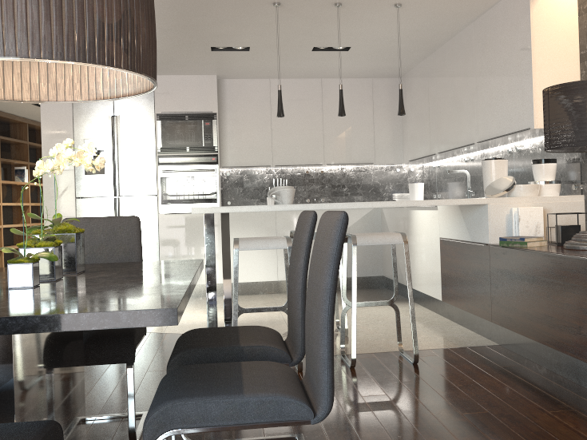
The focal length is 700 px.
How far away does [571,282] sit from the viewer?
358 cm

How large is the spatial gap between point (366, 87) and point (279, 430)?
5876 mm

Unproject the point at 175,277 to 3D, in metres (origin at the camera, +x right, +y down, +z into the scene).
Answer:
(-0.39, 0.19, 2.35)

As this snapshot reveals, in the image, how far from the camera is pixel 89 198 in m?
7.83

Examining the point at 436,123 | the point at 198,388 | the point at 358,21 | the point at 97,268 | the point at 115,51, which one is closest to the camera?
the point at 198,388

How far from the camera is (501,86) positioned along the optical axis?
17.3 feet

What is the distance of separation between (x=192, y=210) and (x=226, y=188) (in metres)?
4.01

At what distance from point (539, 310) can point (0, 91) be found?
3005mm

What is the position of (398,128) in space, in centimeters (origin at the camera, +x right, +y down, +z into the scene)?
(126, -111, 839)

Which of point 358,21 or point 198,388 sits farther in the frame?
point 358,21

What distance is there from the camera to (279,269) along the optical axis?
8.03 metres

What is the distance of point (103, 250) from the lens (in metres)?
3.40

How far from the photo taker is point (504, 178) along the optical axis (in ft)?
16.2

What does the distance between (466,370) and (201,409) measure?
2537 millimetres

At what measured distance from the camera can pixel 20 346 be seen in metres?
1.99

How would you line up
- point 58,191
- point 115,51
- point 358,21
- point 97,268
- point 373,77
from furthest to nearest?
point 373,77 > point 58,191 > point 358,21 > point 97,268 > point 115,51

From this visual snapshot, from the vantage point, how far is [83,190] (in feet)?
25.7

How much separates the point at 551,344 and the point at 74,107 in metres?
5.84

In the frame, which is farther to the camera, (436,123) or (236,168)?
(236,168)

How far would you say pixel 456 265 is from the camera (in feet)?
17.9

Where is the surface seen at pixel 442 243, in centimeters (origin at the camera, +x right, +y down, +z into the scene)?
(124, 19, 578)

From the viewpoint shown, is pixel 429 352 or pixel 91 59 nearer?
pixel 91 59

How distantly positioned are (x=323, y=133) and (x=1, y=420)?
6.66 meters
